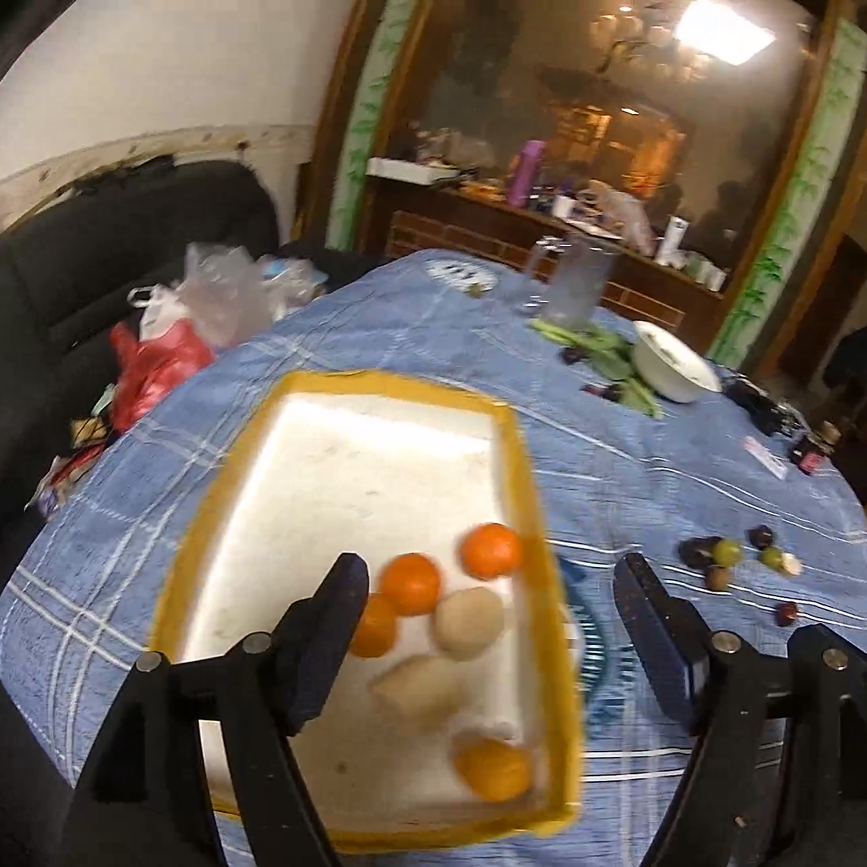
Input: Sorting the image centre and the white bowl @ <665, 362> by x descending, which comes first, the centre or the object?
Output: the object
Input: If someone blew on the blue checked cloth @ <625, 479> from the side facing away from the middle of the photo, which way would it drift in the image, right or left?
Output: left
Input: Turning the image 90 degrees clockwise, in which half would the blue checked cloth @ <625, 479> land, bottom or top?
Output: bottom
